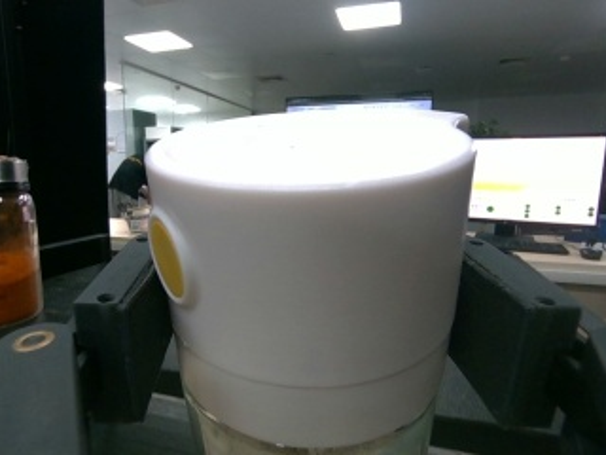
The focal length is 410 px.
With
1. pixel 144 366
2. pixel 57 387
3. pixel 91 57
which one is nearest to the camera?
pixel 57 387

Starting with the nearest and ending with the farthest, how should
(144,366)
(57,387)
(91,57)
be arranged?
(57,387) < (144,366) < (91,57)

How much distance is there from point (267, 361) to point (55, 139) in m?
1.344

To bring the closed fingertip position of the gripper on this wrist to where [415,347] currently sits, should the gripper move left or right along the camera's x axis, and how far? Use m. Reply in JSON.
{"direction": "right", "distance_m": 0.021}

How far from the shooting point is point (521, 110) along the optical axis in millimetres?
5490

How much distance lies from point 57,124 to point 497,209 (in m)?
1.832

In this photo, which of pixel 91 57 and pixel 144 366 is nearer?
pixel 144 366

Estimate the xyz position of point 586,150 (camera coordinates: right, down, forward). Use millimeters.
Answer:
(1247, -340, 1938)

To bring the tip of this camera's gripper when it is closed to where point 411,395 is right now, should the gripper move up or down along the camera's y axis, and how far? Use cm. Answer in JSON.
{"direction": "down", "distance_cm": 2.3}

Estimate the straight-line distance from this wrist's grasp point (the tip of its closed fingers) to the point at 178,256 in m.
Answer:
0.051

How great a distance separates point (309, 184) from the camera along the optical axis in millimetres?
56

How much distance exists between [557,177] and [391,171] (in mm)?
2221

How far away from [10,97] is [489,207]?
6.355 feet

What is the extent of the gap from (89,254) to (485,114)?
601.6cm

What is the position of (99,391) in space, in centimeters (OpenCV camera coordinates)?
(-3.6, 2.9, 6.9)

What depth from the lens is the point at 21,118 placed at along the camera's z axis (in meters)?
1.142

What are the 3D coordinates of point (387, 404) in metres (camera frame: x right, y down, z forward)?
(0.014, 0.030, 0.072)

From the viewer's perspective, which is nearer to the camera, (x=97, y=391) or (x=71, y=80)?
(x=97, y=391)

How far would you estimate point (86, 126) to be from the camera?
1157 mm

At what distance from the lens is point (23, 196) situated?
224mm

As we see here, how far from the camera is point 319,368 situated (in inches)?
2.56

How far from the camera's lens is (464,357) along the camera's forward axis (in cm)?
8.8

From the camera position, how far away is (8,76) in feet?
3.610

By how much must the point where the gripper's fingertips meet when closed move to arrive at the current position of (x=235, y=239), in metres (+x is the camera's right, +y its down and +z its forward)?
(-0.008, -0.005, -0.054)

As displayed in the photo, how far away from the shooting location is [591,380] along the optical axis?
0.065 metres

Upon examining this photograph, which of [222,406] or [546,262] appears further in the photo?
[546,262]

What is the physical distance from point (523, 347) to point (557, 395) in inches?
0.39
